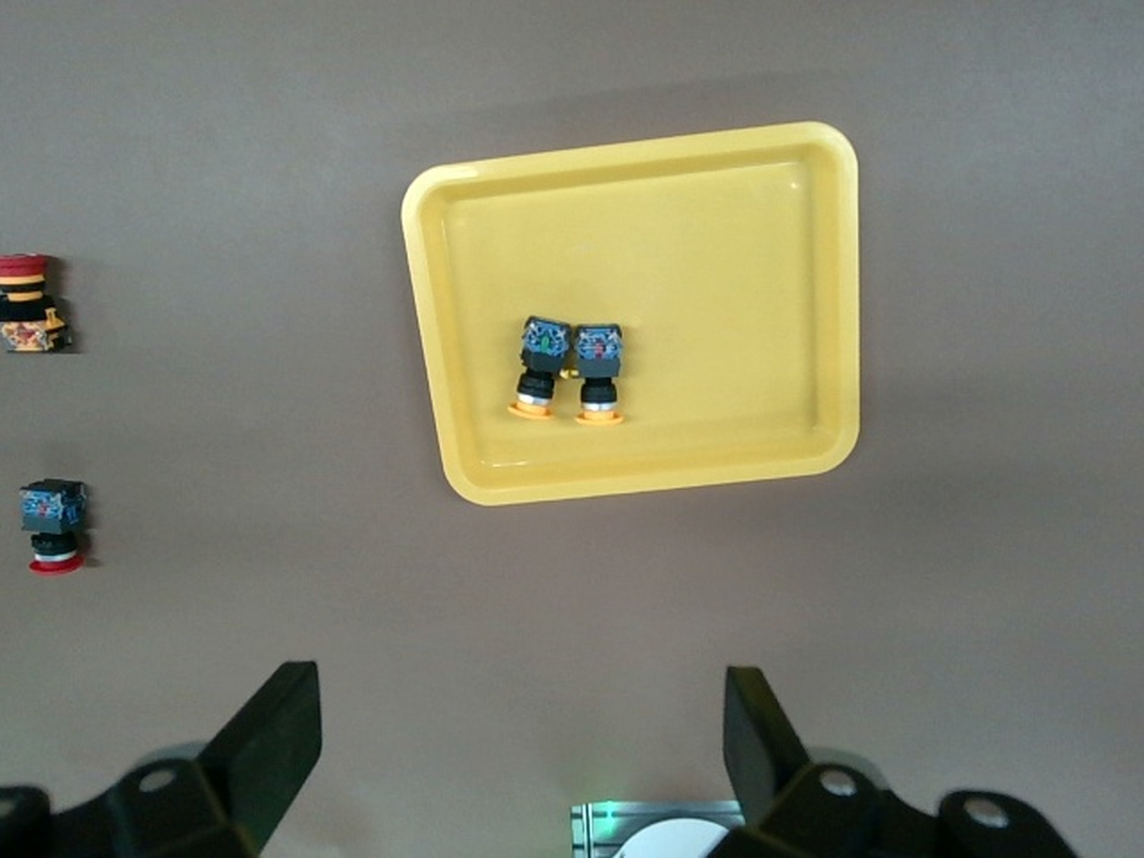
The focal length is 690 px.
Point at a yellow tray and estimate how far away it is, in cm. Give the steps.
Position in the image: (712, 242)
Edges: (423, 337), (857, 293)
Size in pixels = √((857 − 423)² + (337 − 293)²) = 436 px
Physical size ≈ 33.4 cm
Depth = focal length × physical size ÷ size in pixels = 690 × 33.4 ÷ 436 = 52.9 cm
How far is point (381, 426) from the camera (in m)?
0.583
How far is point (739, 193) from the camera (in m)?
0.527
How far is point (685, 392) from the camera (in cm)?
57.0
